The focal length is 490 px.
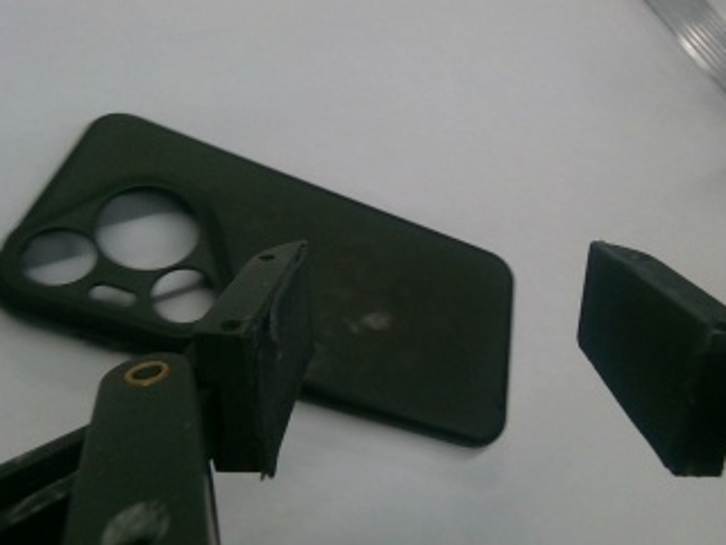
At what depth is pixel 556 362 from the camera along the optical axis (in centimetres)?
19.8

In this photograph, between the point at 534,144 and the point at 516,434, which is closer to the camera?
the point at 516,434

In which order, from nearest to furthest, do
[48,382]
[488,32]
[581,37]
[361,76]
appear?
[48,382]
[361,76]
[488,32]
[581,37]

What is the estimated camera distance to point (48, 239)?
151mm

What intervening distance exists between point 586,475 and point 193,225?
0.167m

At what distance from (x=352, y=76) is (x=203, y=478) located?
0.214m

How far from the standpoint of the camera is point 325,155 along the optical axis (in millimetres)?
208

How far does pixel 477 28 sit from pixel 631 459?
24.0 cm

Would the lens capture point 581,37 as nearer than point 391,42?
No

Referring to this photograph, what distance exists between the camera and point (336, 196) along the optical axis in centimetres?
18.7

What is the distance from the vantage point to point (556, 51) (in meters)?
0.299

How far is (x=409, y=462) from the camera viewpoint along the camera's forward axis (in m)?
0.162

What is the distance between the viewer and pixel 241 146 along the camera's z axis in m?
0.196

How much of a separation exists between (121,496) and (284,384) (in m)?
0.039

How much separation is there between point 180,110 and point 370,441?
0.468 ft

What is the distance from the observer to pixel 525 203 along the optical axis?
9.15 inches

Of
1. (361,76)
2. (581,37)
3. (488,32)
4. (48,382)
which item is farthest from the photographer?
(581,37)

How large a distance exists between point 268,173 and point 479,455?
4.95 inches

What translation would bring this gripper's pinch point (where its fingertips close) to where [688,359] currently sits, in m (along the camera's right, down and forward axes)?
(0.032, 0.011, -0.040)

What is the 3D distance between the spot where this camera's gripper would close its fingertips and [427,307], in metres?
0.068

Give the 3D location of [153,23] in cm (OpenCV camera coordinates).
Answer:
(-8.7, -10.3, 20.9)

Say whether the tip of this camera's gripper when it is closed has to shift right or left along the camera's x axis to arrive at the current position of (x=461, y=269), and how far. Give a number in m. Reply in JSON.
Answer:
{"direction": "right", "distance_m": 0.021}

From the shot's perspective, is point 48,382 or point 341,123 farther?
point 341,123

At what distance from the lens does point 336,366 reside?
15.8cm

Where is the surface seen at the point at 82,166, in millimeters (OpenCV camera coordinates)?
(-88, -33, 161)

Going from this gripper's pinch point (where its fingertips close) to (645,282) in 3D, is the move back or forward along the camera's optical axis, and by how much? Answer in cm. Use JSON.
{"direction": "back", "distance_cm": 2.8}

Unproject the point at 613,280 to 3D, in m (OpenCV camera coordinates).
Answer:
(0.048, 0.002, 0.091)
